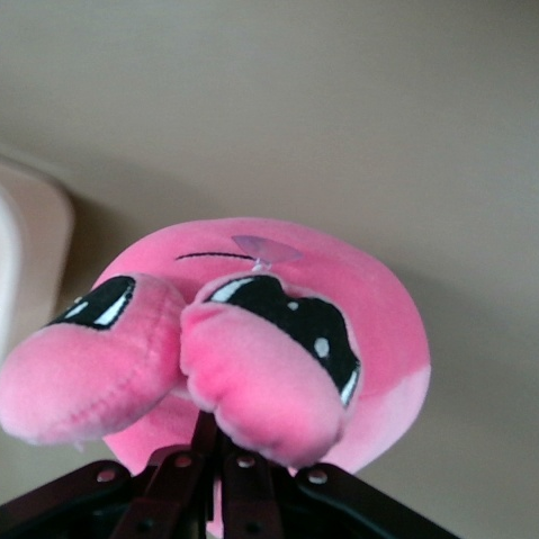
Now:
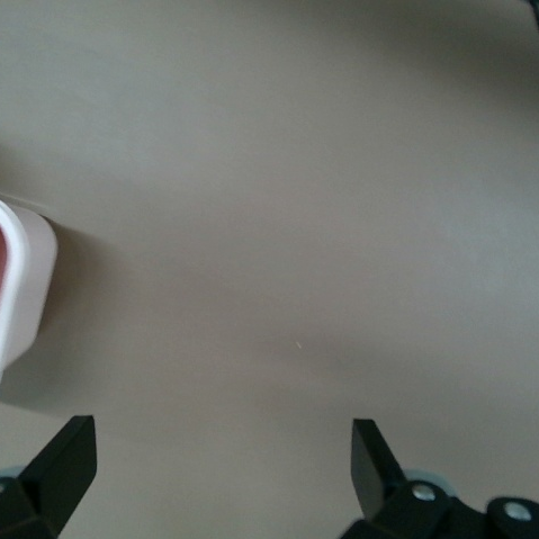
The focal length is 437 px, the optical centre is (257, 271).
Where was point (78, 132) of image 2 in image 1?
[92, 78]
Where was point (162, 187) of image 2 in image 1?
[193, 152]
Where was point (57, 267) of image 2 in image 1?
[73, 241]
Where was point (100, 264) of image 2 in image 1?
[120, 242]
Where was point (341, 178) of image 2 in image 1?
[423, 151]
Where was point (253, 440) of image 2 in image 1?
hidden
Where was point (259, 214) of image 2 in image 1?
[312, 192]
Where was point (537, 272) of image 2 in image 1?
out of view
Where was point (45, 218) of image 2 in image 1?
[57, 185]
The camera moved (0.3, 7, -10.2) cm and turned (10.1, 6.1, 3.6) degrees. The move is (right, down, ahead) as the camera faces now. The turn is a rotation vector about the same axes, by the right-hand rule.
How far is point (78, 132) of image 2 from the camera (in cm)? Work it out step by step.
In image 1: (92, 78)
Lens distortion: small
Without the rotation = (92, 78) rotated by (-10.1, -6.1, -3.6) degrees = (38, 169)
Disparity in x = 38 - 78 = -40 px
Pixels from centre = 38 - 257 = -219 px
Depth = (focal length × move right - pixels from centre × move ahead) / disparity = (437 × 0.3 - (-219) × (-10.2)) / (-40) = (131.1 - 2233.8) / (-40) = -2102.7 / (-40) = 52.6 cm
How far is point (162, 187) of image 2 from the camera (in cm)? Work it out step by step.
In image 1: (193, 152)
Lens distortion: small
Without the rotation = (193, 152) rotated by (-10.1, -6.1, -3.6) degrees = (142, 236)
Disparity in y = 236 - 187 = 49 px
Pixels from centre = 236 - 271 = -35 px
Depth = (focal length × move down - pixels from centre × move ahead) / disparity = (437 × 7 - (-35) × (-10.2)) / 49 = (3059 - 357) / 49 = 2702 / 49 = 55.1 cm
